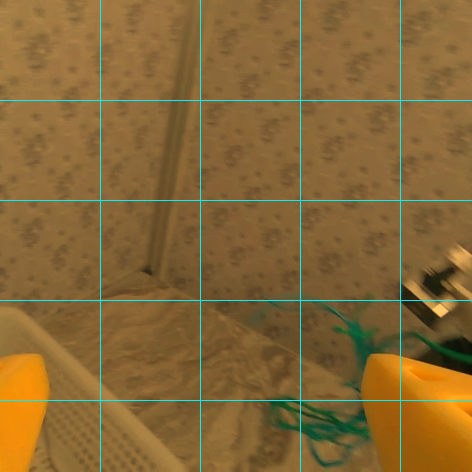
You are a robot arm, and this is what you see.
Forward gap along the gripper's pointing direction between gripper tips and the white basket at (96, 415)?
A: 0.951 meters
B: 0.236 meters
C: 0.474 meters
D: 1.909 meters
B
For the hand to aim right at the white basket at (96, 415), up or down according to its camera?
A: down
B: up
A
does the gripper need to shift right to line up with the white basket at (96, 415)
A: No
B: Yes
A
